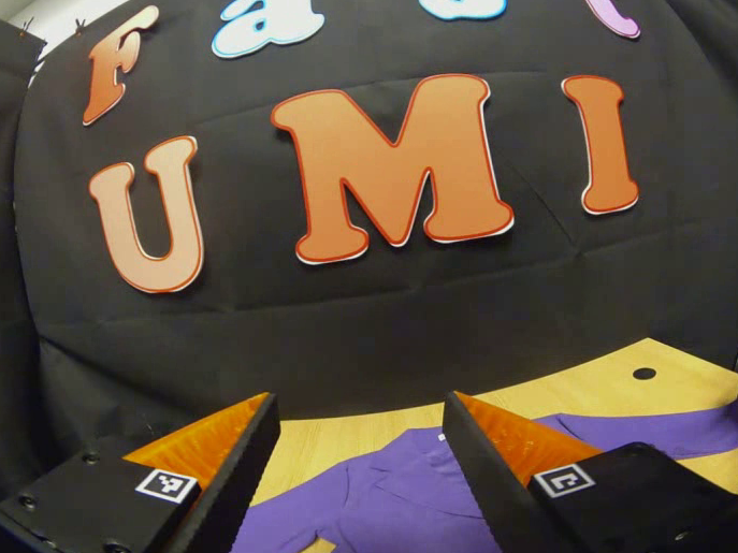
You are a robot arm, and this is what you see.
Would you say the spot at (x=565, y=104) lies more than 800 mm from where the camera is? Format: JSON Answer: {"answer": false}
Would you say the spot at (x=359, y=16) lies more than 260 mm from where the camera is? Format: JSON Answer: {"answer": true}
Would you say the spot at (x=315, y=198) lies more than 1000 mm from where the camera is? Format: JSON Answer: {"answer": false}
